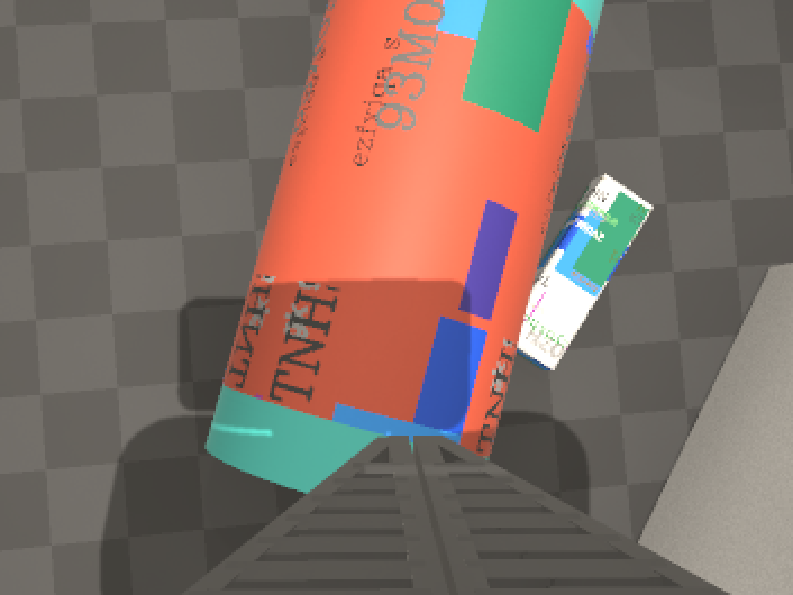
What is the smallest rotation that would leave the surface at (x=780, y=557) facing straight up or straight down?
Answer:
90 degrees
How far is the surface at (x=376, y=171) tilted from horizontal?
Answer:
23 degrees
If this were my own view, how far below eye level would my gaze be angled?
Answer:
80 degrees
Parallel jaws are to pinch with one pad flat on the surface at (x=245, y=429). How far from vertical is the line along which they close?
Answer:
50 degrees
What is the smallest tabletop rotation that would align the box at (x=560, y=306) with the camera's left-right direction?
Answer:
57 degrees
